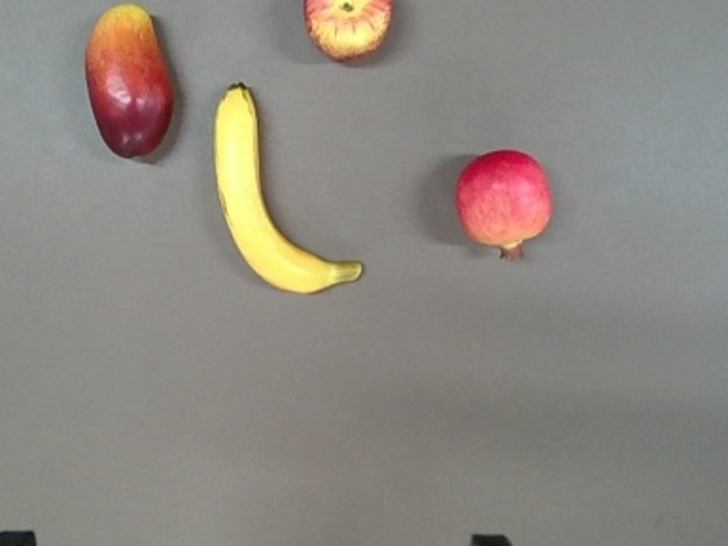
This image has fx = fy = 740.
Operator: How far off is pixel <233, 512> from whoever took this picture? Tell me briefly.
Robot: The camera is 67.5 cm from pixel <233, 512>.
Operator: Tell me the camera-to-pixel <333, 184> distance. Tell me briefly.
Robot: About 64.3 cm.
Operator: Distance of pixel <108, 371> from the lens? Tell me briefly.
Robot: 65.1 cm, roughly.
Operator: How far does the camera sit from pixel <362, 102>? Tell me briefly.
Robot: I'd estimate 63.6 cm.
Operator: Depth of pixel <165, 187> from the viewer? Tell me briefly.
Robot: Roughly 63.5 cm from the viewpoint.
